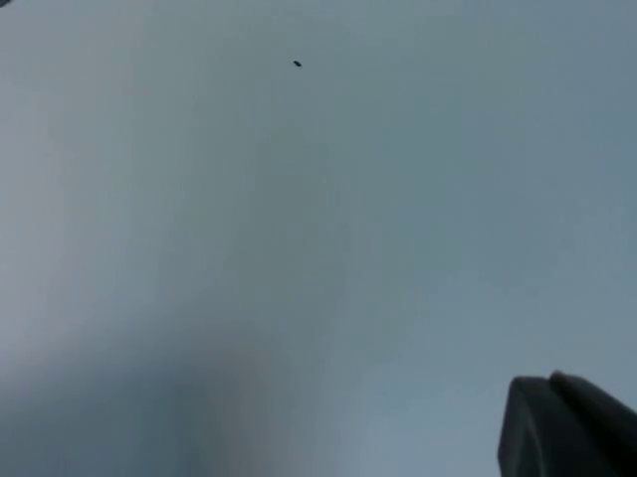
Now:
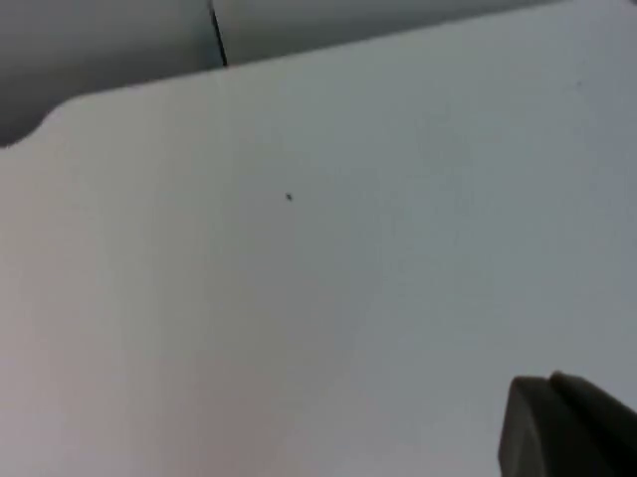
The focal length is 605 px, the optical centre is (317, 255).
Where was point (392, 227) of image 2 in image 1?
[415, 96]
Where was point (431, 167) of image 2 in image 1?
[460, 28]
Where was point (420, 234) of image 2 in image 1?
[445, 104]
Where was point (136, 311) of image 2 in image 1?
[144, 188]
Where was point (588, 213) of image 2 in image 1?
[630, 79]
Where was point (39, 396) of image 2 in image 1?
[50, 273]
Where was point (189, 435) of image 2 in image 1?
[204, 313]
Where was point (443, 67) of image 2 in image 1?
out of view
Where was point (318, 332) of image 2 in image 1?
[334, 210]
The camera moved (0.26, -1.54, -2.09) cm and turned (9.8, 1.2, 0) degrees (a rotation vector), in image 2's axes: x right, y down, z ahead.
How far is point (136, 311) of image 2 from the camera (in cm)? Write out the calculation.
In image 1: (144, 188)
Lens distortion: small
Without the rotation = (144, 188) rotated by (-9.8, -1.2, 0) degrees = (131, 292)
Disparity in y = 292 - 311 = -19 px
Pixels from centre = 292 - 255 = 37 px
Depth = (focal length * move down - pixels from centre * move ahead) / disparity = (605 * (-1.54) - 37 * (-2.09)) / (-19) = (-931.7 - (-77.33)) / (-19) = -854.37 / (-19) = 45.0 cm
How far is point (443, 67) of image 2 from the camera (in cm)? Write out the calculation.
In image 1: out of view, so can't triangulate
Depth ≈ 50.4 cm
